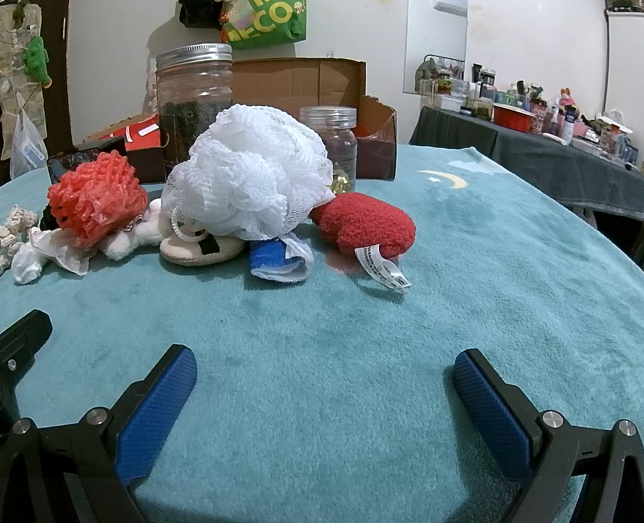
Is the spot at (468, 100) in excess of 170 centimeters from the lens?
nope
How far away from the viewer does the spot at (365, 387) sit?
Roughly 10.1 centimeters from the viewpoint.
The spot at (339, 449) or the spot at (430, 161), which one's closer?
The nearer one is the spot at (339, 449).
